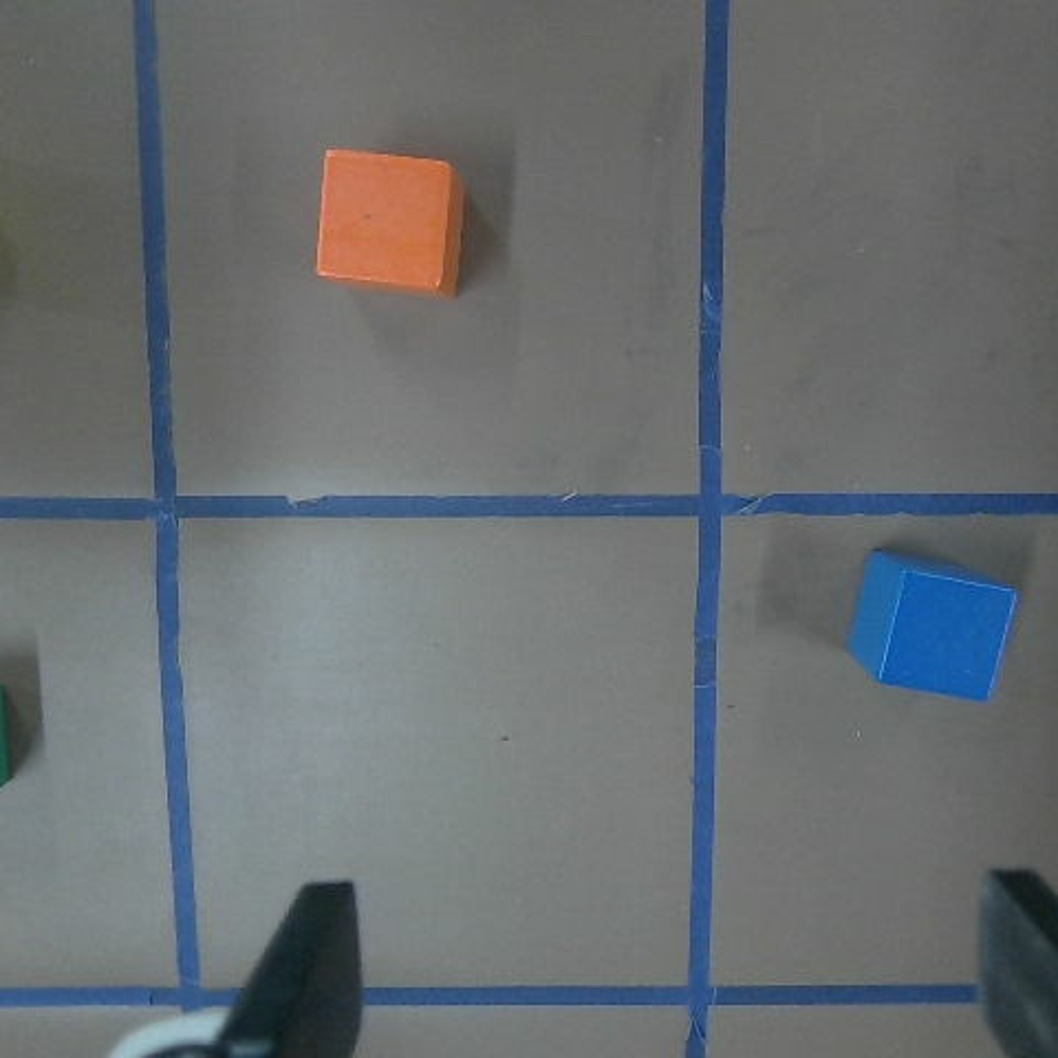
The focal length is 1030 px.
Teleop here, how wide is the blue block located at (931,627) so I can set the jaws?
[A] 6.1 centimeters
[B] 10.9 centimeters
[A]
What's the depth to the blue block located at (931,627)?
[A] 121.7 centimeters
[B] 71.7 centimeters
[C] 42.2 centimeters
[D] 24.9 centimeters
[C]
